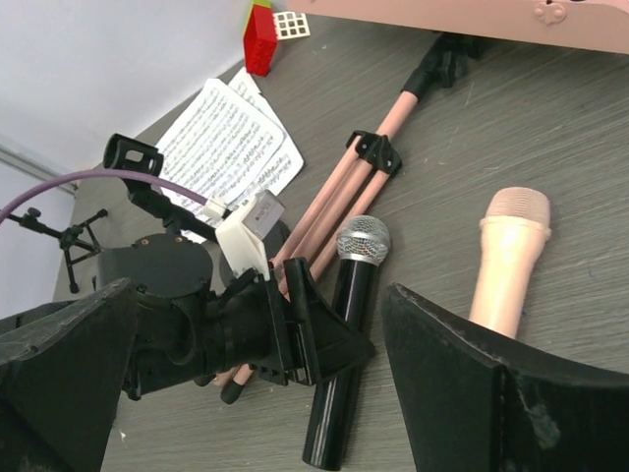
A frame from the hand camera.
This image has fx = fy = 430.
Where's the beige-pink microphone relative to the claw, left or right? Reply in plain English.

The beige-pink microphone is positioned to the gripper's right.

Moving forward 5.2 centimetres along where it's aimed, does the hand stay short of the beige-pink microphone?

Yes.

